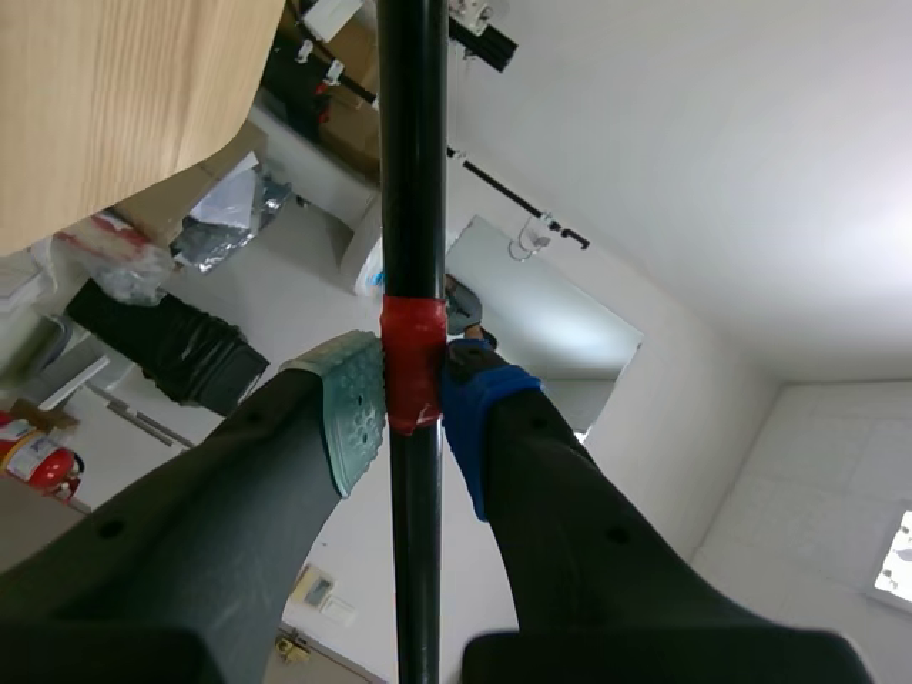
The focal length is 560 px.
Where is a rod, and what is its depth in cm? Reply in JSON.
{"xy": [412, 184], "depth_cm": 10.5}
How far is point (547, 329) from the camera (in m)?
2.40
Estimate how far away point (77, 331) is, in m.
1.83
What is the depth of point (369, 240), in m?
1.94
